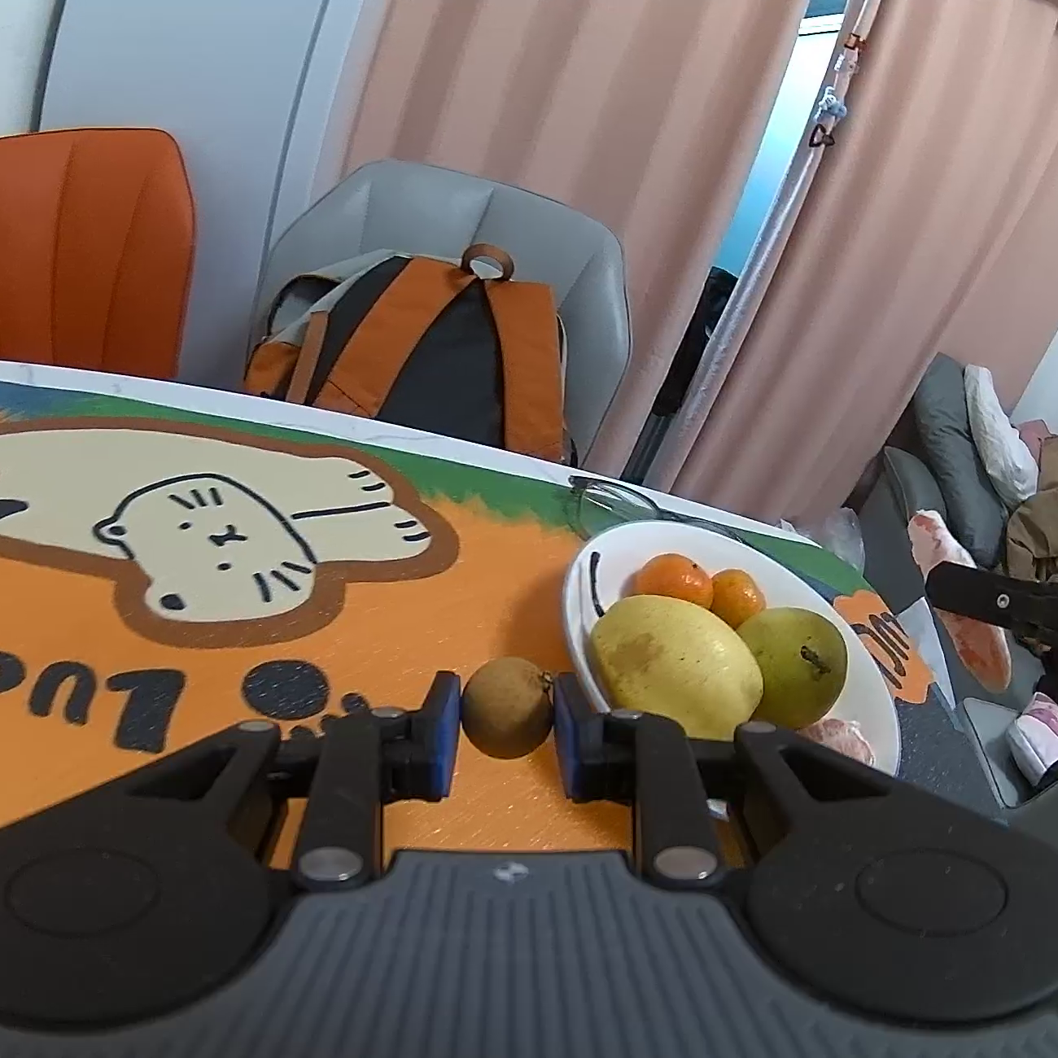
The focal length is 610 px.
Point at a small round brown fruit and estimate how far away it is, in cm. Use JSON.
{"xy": [507, 706], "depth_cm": 13.7}
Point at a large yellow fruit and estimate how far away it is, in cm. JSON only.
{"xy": [674, 664], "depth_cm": 23.5}
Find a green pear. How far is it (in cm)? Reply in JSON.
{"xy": [796, 664], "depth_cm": 24.3}
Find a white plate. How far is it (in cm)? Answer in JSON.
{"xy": [877, 701], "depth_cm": 29.0}
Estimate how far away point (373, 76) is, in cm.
101.9
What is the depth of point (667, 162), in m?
1.20
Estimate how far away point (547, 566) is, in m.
0.35
